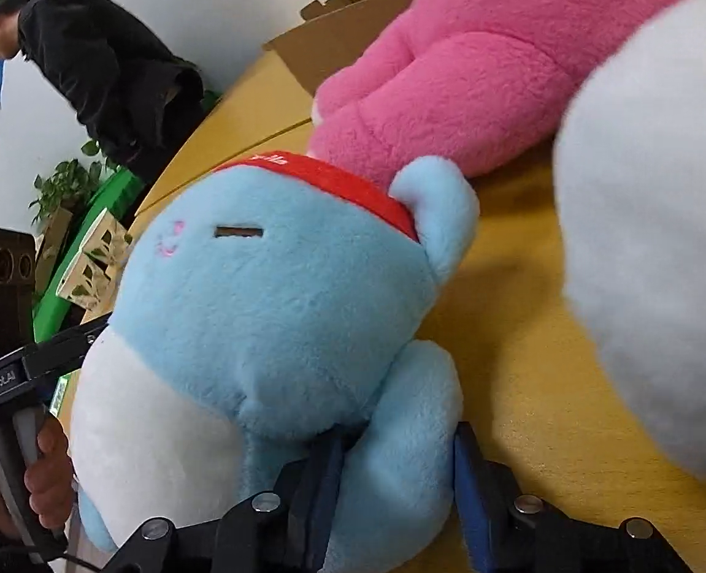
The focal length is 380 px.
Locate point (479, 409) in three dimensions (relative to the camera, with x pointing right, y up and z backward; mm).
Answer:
(46, -44, -128)

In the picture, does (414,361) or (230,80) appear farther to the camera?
(230,80)

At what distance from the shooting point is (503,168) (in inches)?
7.30

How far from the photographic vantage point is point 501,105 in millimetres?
140

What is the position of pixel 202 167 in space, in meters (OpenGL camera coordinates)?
(-0.209, 0.167, -0.478)

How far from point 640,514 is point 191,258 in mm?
157

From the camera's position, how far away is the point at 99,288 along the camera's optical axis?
1.404ft

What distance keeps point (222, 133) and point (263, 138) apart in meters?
0.193

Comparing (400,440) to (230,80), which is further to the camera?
(230,80)

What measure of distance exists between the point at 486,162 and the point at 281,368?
0.418 feet

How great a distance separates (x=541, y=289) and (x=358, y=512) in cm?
10.8

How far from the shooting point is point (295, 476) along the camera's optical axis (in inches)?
3.43

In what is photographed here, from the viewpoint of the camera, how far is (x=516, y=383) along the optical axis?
0.126m

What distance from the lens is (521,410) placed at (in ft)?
0.393

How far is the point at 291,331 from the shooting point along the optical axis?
9.7 centimetres

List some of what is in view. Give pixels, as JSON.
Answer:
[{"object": "pink toy", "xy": [522, 34]}]

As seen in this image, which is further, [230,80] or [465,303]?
[230,80]

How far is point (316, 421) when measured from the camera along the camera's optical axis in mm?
102
